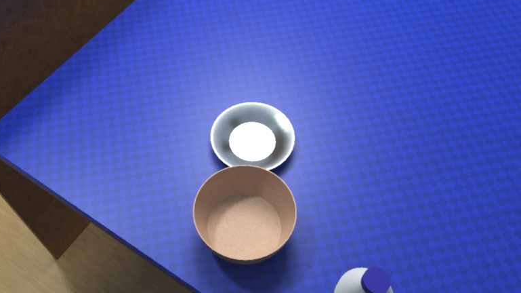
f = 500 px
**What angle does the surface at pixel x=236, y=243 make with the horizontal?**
About 0 deg

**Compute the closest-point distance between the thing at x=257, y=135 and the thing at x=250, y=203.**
About 2.1 centimeters

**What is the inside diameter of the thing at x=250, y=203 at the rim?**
About 15.1 centimeters

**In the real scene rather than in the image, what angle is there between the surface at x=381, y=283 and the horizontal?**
About 0 deg

